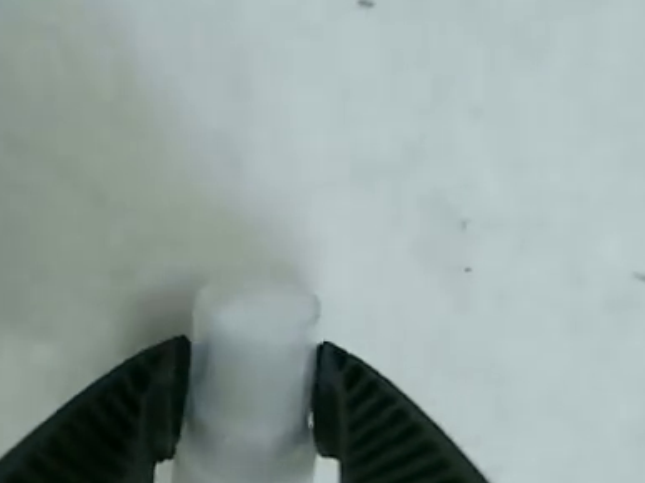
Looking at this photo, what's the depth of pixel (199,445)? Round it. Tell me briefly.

About 13 cm.

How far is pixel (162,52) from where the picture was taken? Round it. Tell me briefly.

It's roughly 12 cm from the lens.

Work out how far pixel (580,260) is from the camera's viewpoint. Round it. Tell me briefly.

14 cm or so.

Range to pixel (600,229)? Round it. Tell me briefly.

Looks like 14 cm.

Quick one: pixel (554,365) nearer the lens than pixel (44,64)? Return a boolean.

false

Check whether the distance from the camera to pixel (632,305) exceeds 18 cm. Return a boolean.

false

